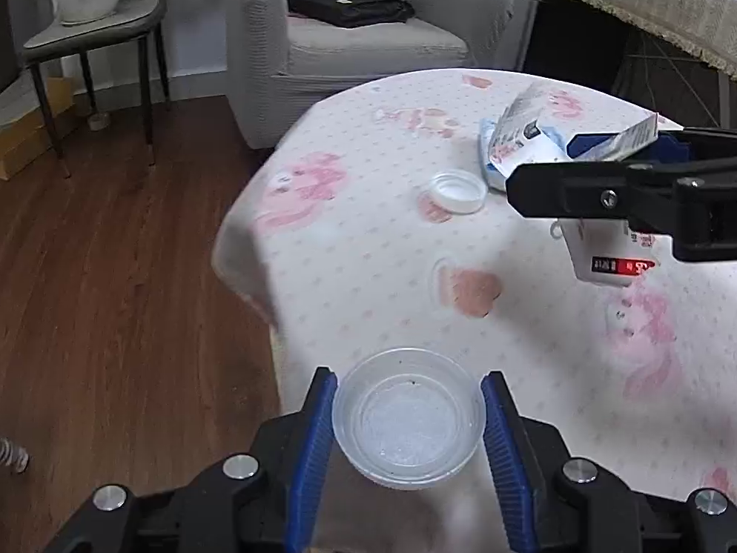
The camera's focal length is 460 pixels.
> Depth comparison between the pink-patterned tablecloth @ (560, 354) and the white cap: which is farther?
the white cap
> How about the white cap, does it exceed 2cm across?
yep
